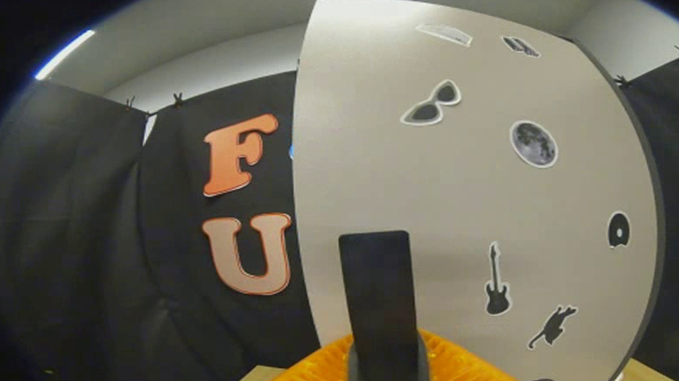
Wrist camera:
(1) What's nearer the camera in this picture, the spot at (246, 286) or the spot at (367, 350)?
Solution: the spot at (367, 350)
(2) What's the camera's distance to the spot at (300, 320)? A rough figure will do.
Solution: 0.74 m
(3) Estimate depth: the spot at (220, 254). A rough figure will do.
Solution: 0.81 m
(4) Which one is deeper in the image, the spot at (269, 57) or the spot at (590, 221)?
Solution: the spot at (269, 57)
